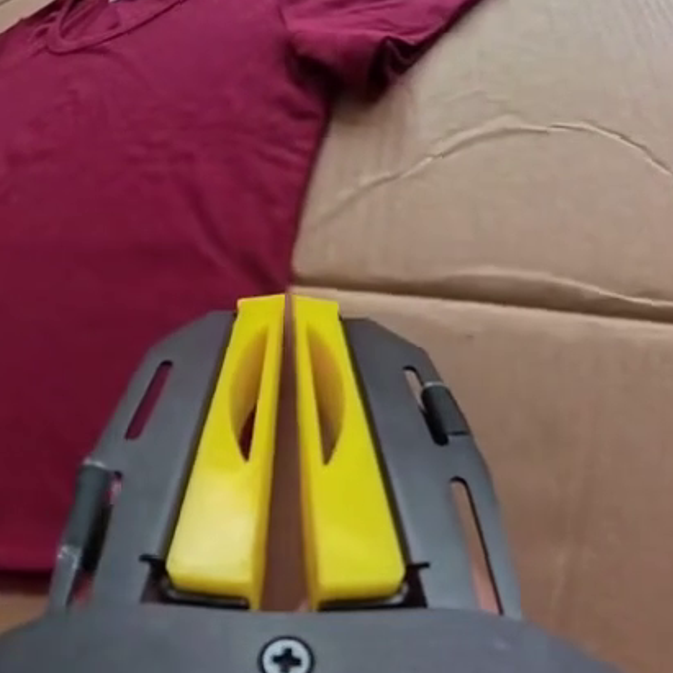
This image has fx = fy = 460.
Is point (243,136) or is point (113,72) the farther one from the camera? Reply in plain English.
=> That would be point (113,72).
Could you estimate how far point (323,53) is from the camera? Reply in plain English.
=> Close to 10.2 inches.
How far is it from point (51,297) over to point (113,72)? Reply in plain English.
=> Approximately 8.9 inches.
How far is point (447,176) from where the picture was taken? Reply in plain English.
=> Roughly 9.5 inches.
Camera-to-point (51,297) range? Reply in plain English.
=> 10.4 inches or so.
